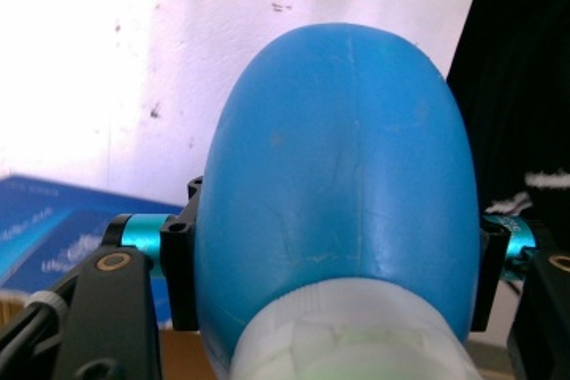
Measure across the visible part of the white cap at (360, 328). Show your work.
Real size ≈ 3.6 cm
Endpoints: (246, 328), (450, 328)
Size in pixels = 450 - 246 = 204 px
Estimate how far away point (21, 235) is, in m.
0.244
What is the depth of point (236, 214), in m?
0.072
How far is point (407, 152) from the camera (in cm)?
7.2
